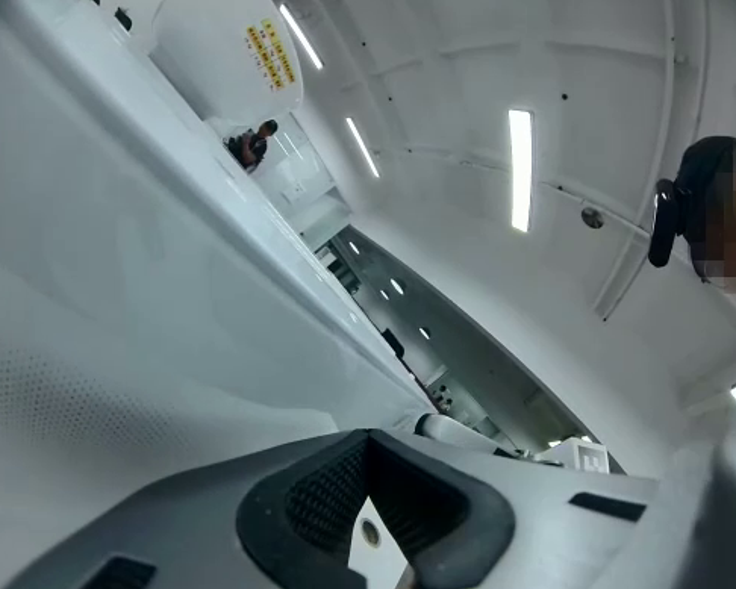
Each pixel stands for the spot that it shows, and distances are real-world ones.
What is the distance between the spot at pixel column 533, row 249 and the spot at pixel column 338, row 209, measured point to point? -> ~4387 millimeters
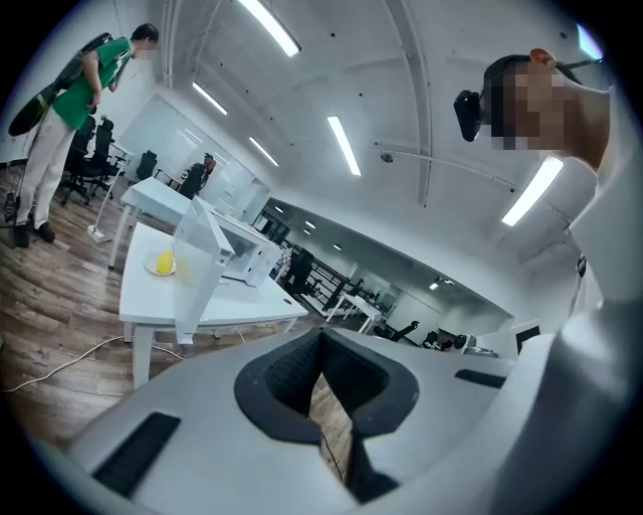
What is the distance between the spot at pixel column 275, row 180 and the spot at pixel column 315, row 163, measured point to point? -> ~2125 millimeters
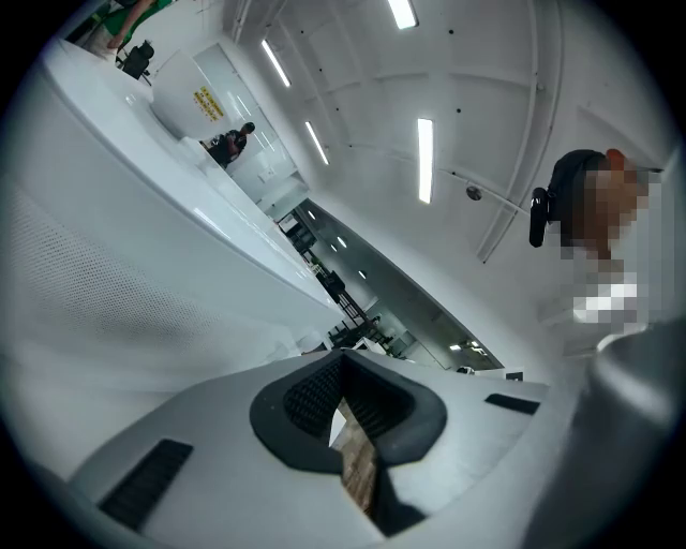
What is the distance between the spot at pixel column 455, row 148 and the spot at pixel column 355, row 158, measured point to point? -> ~2925 millimeters
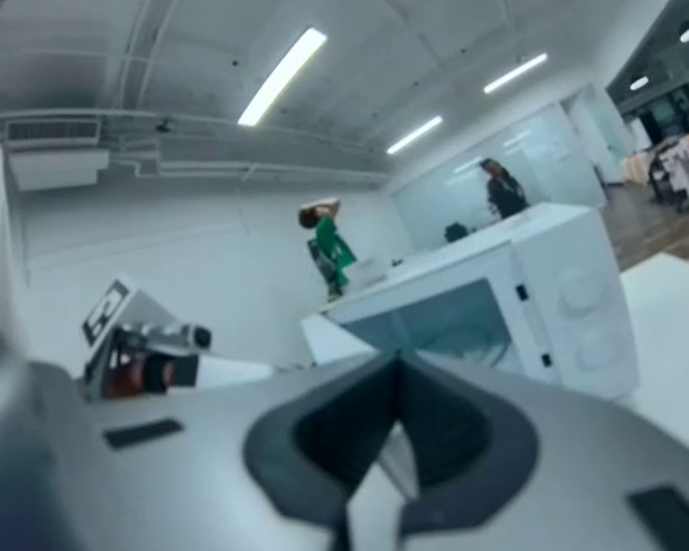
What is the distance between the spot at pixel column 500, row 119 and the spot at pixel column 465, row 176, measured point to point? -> ~1450 millimeters
